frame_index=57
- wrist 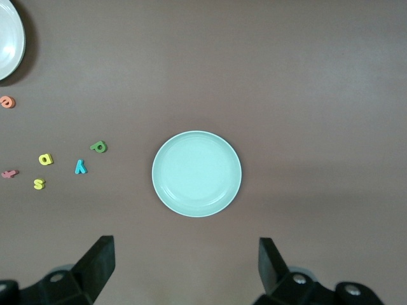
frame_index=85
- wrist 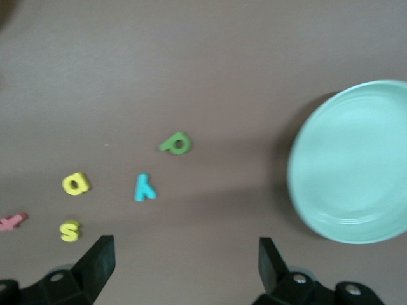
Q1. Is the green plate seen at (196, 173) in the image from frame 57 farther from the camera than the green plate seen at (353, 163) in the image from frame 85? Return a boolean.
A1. True

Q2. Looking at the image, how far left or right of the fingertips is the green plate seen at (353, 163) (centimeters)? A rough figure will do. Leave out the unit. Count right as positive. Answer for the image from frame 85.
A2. 20

